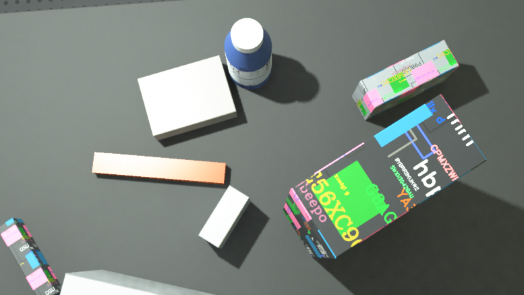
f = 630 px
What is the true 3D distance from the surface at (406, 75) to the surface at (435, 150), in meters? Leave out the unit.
0.202
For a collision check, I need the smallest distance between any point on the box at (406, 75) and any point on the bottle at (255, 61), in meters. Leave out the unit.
0.093
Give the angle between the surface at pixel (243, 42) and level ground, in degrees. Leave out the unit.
0
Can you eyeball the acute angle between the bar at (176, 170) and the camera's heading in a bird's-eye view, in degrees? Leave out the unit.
83
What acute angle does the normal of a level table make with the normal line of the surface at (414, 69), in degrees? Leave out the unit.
0
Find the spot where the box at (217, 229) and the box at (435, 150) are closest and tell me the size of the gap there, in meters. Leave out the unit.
0.035
